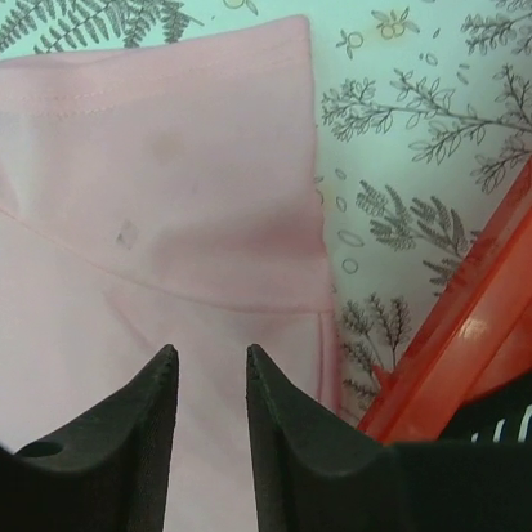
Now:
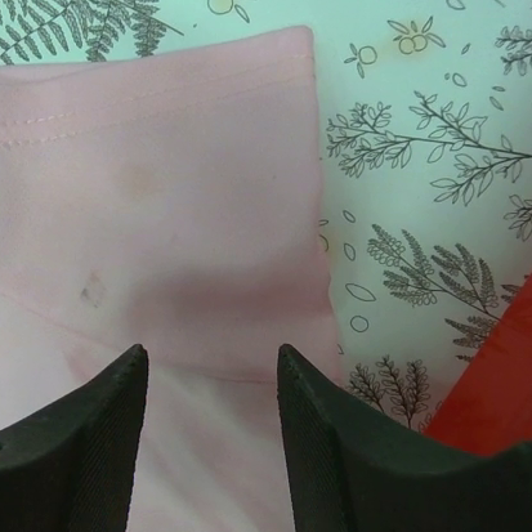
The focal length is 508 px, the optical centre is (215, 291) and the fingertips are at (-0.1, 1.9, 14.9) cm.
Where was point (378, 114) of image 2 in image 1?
[364, 88]
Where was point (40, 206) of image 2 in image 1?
[84, 166]
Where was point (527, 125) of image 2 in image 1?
[489, 96]
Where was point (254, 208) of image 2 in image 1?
[260, 167]
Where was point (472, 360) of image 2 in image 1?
[441, 295]
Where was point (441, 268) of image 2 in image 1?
[418, 217]
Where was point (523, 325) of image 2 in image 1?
[481, 265]
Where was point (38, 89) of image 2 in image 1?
[84, 70]
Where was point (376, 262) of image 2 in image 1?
[364, 212]
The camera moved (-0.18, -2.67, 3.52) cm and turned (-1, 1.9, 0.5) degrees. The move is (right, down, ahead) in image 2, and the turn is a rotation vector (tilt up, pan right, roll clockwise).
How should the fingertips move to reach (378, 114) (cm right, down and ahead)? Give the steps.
Same point in image 1: (364, 88)
Lens distortion: small
Without the rotation = (364, 88) rotated by (1, -1.9, -0.5) degrees = (345, 78)
Parallax in y = 78 − 114 = -36 px
Pixels from centre = 78 − 291 = -213 px
Depth = (focal length × move down − pixels from centre × move ahead) ÷ parallax = (508 × (-2.67) − (-213) × 3.52) ÷ (-36) = (-1356.36 − (-749.76)) ÷ (-36) = -606.6 ÷ (-36) = 16.9 cm
Right of the camera = (x − centre x) × depth ÷ focal length = (378 − 215) × 16.9 ÷ 508 = 5.4 cm
Down from the camera = (y − centre y) × depth ÷ focal length = (114 − 291) × 16.9 ÷ 508 = -5.9 cm
Offset = (right, down, depth) − fingertips = (5.4, -5.9, 16.9) − (-0.1, 1.9, 14.9) = (5.5, -7.8, 2.0) cm
Would closing now pinch that exact spot? no
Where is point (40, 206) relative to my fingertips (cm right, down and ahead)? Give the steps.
Same point in image 1: (84, 166)
Lens distortion: small
Without the rotation = (84, 166) rotated by (1, -1.9, -0.5) degrees = (64, 157)
Parallax in y = 157 − 206 = -49 px
Pixels from centre = 157 − 291 = -134 px
Depth = (focal length × move down − pixels from centre × move ahead) ÷ parallax = (508 × (-2.67) − (-134) × 3.52) ÷ (-49) = (-1356.36 − (-471.68)) ÷ (-49) = -884.68 ÷ (-49) = 18.1 cm
Right of the camera = (x − centre x) × depth ÷ focal length = (40 − 215) × 18.1 ÷ 508 = -6.2 cm
Down from the camera = (y − centre y) × depth ÷ focal length = (206 − 291) × 18.1 ÷ 508 = -3.0 cm
Offset = (right, down, depth) − fingertips = (-6.2, -3.0, 18.1) − (-0.1, 1.9, 14.9) = (-6.1, -4.9, 3.2) cm
Would closing now pinch that exact spot? no
